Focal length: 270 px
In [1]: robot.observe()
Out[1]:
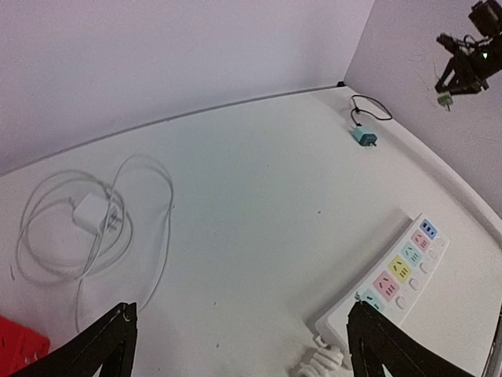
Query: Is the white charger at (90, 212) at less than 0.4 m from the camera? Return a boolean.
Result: true
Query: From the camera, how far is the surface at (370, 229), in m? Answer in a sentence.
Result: The camera sees the surface at (370, 229) at a depth of 0.391 m.
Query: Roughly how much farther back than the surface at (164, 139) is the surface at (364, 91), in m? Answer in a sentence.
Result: In this image, the surface at (364, 91) is behind the surface at (164, 139) by roughly 0.368 m.
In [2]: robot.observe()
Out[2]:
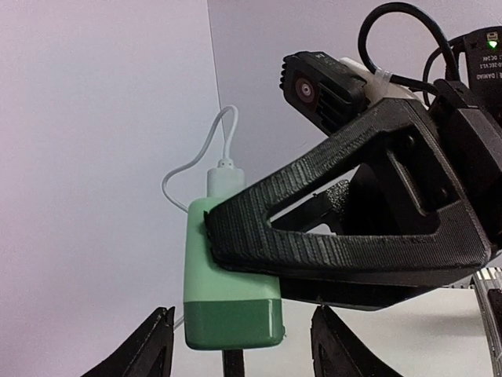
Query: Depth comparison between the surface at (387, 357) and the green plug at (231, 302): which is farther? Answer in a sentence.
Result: Between the green plug at (231, 302) and the surface at (387, 357), the one that lies farther from the camera is the surface at (387, 357).
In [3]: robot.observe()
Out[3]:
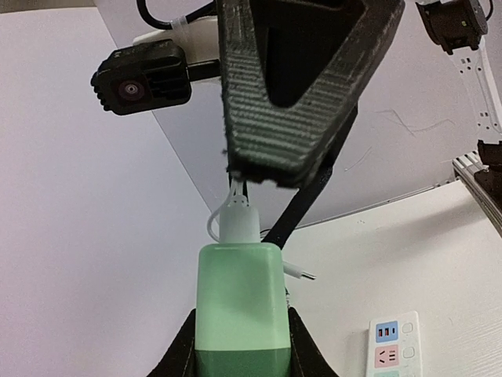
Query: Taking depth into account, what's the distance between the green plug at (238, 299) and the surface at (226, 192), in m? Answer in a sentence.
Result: The distance from the green plug at (238, 299) to the surface at (226, 192) is 0.764 m.
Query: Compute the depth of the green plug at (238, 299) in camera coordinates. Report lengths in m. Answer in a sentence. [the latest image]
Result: The distance from the camera to the green plug at (238, 299) is 0.069 m.
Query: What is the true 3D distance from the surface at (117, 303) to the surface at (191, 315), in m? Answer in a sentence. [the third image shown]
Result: The surface at (191, 315) lies at a distance from the surface at (117, 303) of about 0.512 m.
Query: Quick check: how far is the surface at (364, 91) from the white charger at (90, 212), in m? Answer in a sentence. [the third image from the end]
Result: A straight line from the surface at (364, 91) to the white charger at (90, 212) would be 0.870 m long.
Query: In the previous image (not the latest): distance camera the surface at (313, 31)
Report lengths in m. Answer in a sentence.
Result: The z-distance from the camera to the surface at (313, 31) is 0.582 m.
